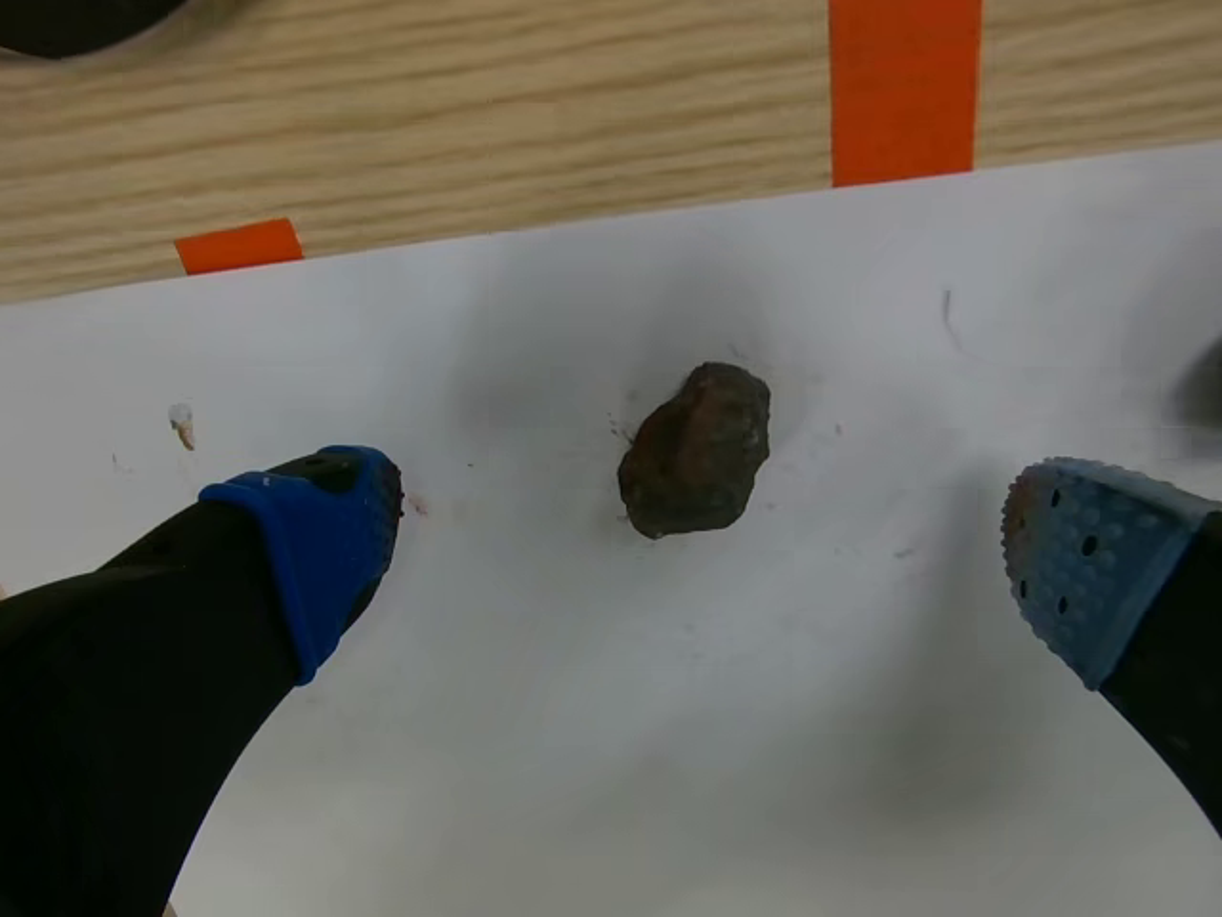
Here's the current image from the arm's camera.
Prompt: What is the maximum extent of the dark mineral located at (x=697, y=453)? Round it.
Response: about 3cm

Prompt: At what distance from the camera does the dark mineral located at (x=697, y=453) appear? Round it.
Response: about 11cm

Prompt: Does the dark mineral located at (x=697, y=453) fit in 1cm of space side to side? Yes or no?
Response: no

